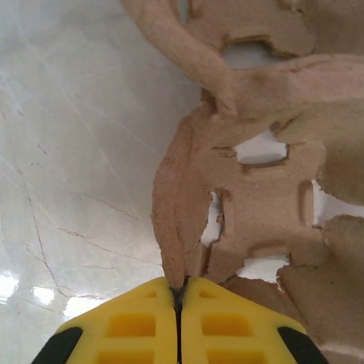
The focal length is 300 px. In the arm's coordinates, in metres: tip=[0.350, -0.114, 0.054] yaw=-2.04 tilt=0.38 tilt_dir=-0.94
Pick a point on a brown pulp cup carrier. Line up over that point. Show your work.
Brown pulp cup carrier: pixel (280, 189)
Spot straight below the gripper: (163, 253)
Gap right in the picture ~ 0.053 m
Gap up in the picture ~ 0.027 m
Picture right, in the arm's axes = (cos(yaw), sin(yaw)) = (cos(-2.04), sin(-2.04)) = (-0.452, -0.892)
Picture up, in the arm's axes = (-sin(yaw), cos(yaw)) = (0.892, -0.452)
Move = gap right * picture right + gap up * picture up = 0.053 * (-0.452, -0.892) + 0.027 * (0.892, -0.452) = (0.000, -0.059) m
Goal = tip + move = (0.350, -0.114) + (0.000, -0.059) = (0.350, -0.173) m
Distance to move = sqrt(0.000**2 + (-0.059)**2) = 0.059 m
Already lined up (within 0.02 m)? 0.059 >= 0.02, so no
